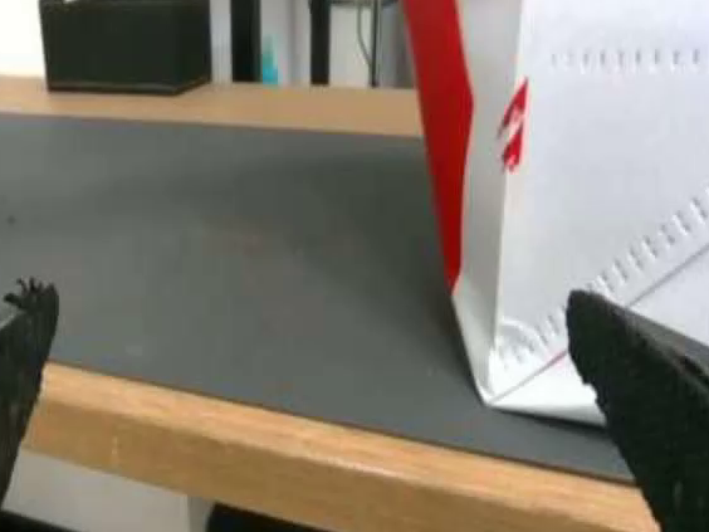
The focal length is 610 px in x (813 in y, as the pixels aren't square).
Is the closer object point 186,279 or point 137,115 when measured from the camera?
point 186,279

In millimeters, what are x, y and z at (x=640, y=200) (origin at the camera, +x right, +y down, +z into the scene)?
(95, -16, 223)

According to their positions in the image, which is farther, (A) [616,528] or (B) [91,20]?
(B) [91,20]

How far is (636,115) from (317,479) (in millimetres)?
147

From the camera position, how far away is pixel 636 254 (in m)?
0.227

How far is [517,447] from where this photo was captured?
0.786 ft

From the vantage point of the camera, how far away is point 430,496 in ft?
0.746

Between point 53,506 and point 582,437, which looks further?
point 53,506

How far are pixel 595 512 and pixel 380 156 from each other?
36.3 cm

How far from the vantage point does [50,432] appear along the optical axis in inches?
10.11

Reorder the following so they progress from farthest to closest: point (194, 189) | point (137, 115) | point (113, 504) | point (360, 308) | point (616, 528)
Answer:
point (113, 504), point (137, 115), point (194, 189), point (360, 308), point (616, 528)

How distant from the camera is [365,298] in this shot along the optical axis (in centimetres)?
33.1

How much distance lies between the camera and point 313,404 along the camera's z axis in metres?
0.255

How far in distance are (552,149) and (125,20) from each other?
68.6 cm

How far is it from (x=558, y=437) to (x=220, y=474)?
0.133 metres

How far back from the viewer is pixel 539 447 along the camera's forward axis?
0.240m

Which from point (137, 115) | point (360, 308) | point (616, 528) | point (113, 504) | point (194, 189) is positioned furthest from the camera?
point (113, 504)

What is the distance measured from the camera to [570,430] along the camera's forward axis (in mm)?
248

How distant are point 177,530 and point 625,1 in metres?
1.122

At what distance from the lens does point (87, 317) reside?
0.305 m

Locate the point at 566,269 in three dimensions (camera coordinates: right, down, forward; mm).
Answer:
(76, 1, 236)

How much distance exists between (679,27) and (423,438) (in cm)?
13.3

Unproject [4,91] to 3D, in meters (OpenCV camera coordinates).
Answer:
(-0.512, -0.194, 0.840)
